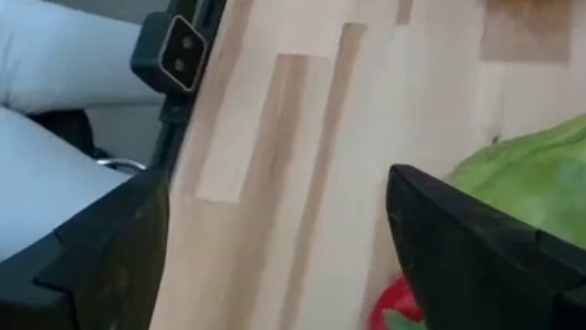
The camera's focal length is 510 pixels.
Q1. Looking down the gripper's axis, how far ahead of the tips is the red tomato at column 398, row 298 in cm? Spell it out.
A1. Eight centimetres.

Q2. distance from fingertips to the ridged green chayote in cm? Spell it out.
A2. Seventeen centimetres.

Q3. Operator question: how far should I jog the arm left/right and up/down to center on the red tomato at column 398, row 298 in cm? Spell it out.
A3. Right by six centimetres, down by ten centimetres.

